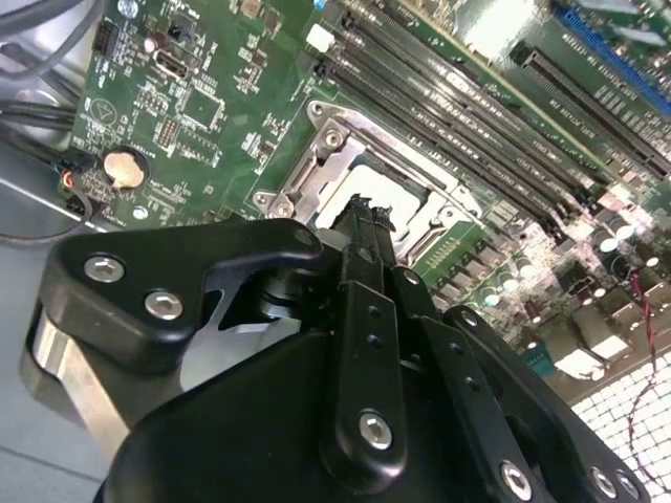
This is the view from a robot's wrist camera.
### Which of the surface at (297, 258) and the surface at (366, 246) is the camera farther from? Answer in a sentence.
The surface at (366, 246) lies farther out.

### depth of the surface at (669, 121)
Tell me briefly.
180 millimeters or so.

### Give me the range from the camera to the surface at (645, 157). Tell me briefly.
About 180 millimeters.

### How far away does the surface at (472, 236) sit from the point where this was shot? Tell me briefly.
221 millimeters from the camera.

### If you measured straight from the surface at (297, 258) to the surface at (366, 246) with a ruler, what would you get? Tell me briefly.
Around 32 millimeters, point to point.

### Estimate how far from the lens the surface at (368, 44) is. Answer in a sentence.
It's roughly 168 millimeters from the lens.

